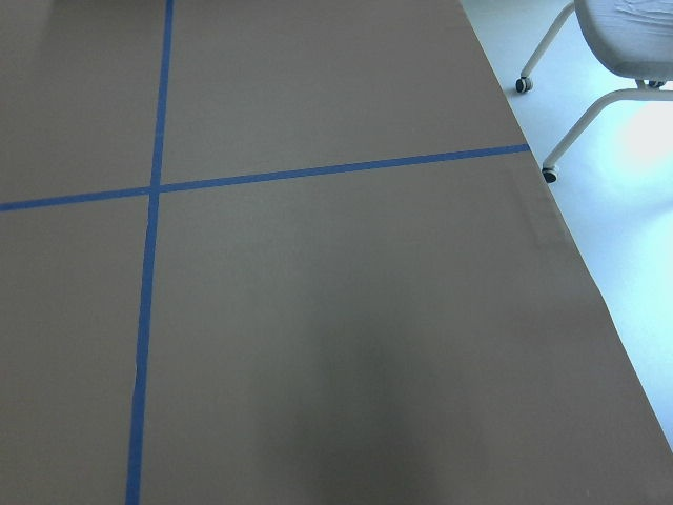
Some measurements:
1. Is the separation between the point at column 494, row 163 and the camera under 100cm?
Yes.
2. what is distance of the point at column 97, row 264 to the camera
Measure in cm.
I'd say 45.2cm.
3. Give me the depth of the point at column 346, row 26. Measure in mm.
Somewhere near 647mm.
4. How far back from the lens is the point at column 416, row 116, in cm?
Close to 55.6cm.
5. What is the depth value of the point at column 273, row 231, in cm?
Close to 47.2cm.
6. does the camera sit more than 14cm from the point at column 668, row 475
Yes.
